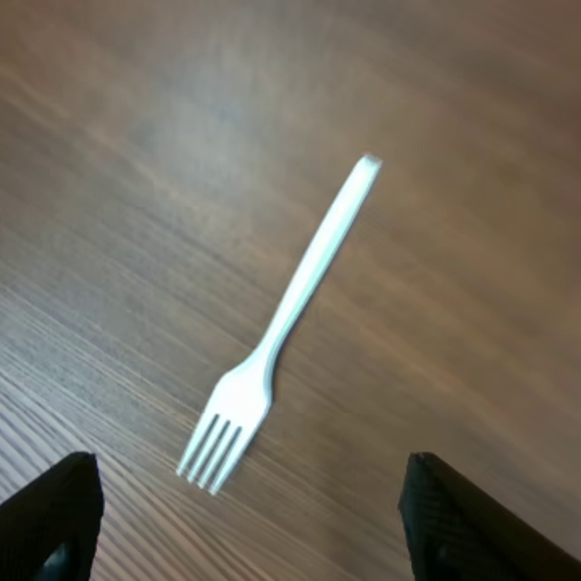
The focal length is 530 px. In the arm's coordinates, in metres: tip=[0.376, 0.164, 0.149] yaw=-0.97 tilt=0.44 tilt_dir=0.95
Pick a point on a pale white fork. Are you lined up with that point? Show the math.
Pale white fork: at (241, 397)
Going straight down, the gripper lands at: (307, 348)
Gap right in the image ≈ -0.031 m
Gap up in the image ≈ -0.025 m
Image right, in the arm's axes = (cos(yaw), sin(yaw)) = (cos(-0.97), sin(-0.97)) = (0.565, -0.825)
Image up, in the arm's axes = (-sin(yaw), cos(yaw)) = (0.825, 0.565)
Move = gap right × image right + gap up × image up = -0.031 × (0.565, -0.825) + (-0.025) × (0.825, 0.565) = (-0.038, 0.011) m
Target = tip + move = (0.376, 0.164) + (-0.038, 0.011) = (0.338, 0.175) m
Length of the move = √((-0.038)² + 0.011²) = 0.040 m
Lined up (within 0.02 m)? 0.040 ≥ 0.02, so no
